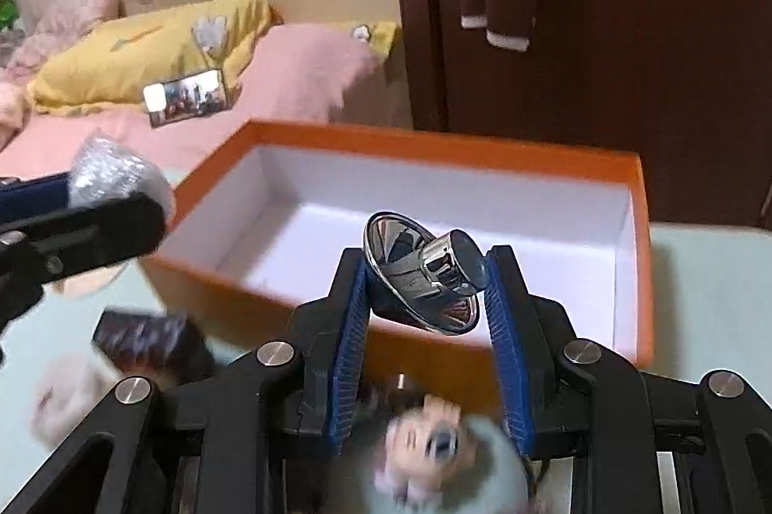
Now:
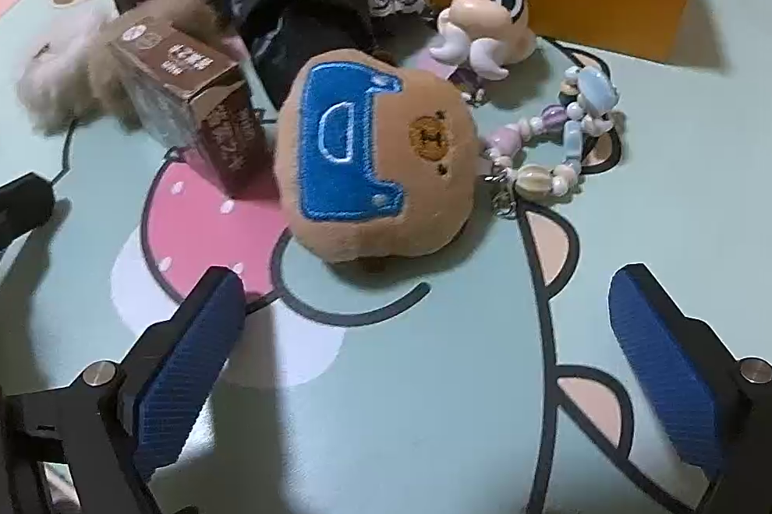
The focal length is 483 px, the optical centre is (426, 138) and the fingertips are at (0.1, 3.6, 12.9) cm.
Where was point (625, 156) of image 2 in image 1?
out of view
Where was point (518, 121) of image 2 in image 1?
out of view
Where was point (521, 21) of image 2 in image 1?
[454, 461]
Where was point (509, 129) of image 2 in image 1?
out of view
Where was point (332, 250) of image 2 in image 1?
out of view
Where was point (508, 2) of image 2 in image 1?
[441, 453]
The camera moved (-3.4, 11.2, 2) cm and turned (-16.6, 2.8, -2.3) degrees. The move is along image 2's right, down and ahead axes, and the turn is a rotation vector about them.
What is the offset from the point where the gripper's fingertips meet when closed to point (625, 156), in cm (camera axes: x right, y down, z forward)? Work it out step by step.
Match in image 1: out of view, so can't triangulate
Estimated depth ≈ 15.2 cm
Right of the camera ≈ 6.7 cm
Down from the camera ≈ 0.6 cm
From the fingertips = (right, down, depth) - fingertips = (6.7, 0.6, 15.2) - (0.1, 3.6, 12.9) = (6.6, -3.0, 2.3) cm
Is that point where the fingertips would close? no
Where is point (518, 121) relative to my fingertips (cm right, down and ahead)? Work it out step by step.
Match in image 1: out of view, so can't triangulate
Estimated depth ≈ 15.4 cm
Right of the camera = (x - centre x) × depth / focal length = (518 - 426) × 15.4 / 483 = 2.9 cm
Down from the camera = (y - centre y) × depth / focal length = (121 - 138) × 15.4 / 483 = -0.5 cm
From the fingertips = (right, down, depth) - fingertips = (2.9, -0.5, 15.4) - (0.1, 3.6, 12.9) = (2.8, -4.1, 2.5) cm
Is that point where the fingertips would close? no
